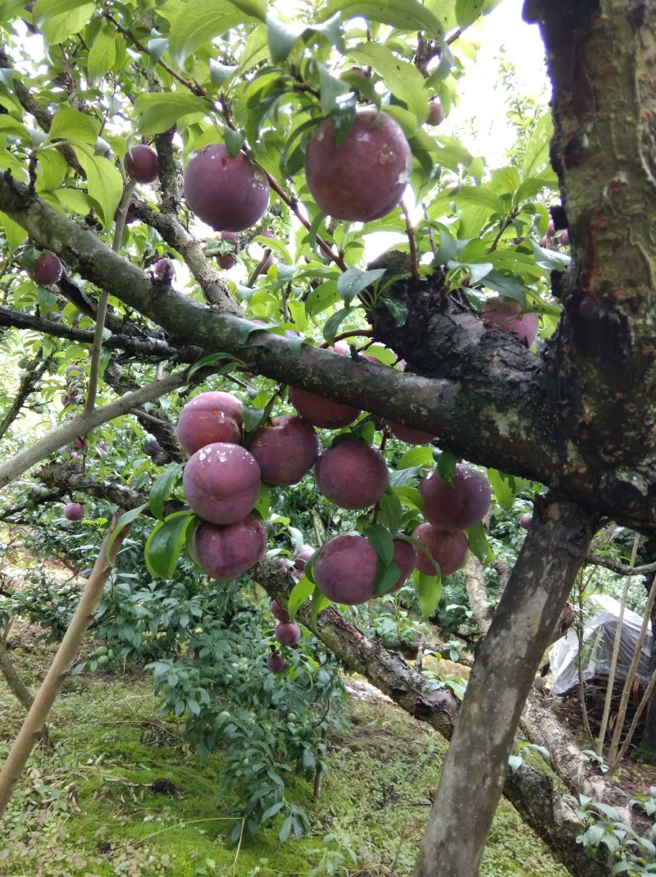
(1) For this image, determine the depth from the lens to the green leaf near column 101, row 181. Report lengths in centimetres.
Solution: 51.1 centimeters.
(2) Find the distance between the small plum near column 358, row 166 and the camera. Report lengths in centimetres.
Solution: 34.4 centimeters.
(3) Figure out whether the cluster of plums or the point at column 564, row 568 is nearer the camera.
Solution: The point at column 564, row 568.
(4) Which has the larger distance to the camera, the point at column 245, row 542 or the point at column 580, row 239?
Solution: The point at column 245, row 542.
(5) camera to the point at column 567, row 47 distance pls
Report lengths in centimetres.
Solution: 31.1 centimeters.
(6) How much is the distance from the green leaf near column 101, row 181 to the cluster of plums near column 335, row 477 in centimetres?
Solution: 26.3 centimeters.
